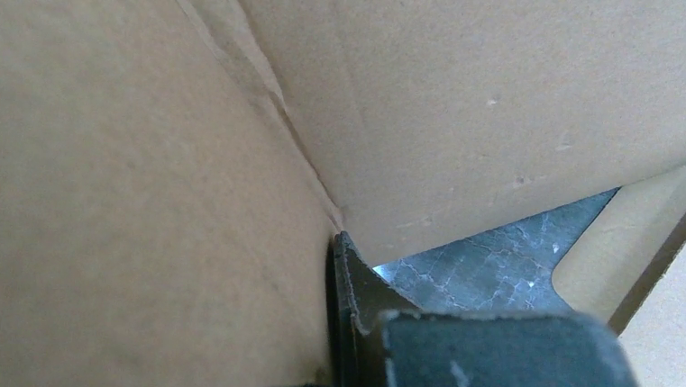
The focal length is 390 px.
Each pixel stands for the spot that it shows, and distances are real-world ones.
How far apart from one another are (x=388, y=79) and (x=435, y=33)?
17 millimetres

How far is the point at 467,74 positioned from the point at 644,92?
0.252 feet

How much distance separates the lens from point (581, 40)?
11.4 centimetres

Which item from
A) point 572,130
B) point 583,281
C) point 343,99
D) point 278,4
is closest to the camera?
point 278,4

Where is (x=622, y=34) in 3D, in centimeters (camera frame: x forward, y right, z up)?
(11.6, 8.2, 4.7)

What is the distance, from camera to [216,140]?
7.5 centimetres

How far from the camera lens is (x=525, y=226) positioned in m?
0.224

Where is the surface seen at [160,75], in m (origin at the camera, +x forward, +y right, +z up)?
(0.064, -0.030, 0.020)

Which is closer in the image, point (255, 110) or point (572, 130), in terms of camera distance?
point (255, 110)

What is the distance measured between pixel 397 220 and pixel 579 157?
0.269 ft

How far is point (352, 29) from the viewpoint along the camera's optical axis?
3.69 inches

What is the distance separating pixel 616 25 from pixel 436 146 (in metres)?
0.060

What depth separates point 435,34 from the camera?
10.0 centimetres

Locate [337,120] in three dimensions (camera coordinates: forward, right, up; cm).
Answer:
(11.6, -0.2, 2.2)

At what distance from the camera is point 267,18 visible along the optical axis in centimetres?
8.7

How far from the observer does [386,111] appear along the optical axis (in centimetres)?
11.8

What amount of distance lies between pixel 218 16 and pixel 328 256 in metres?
0.072

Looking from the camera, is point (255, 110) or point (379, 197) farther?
point (379, 197)

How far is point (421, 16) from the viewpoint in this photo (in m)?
0.095

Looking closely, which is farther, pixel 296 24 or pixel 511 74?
pixel 511 74

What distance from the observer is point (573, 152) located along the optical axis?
165 millimetres

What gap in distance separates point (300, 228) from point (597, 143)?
0.136 metres

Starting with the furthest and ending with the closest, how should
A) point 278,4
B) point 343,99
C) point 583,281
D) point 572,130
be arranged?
1. point 583,281
2. point 572,130
3. point 343,99
4. point 278,4
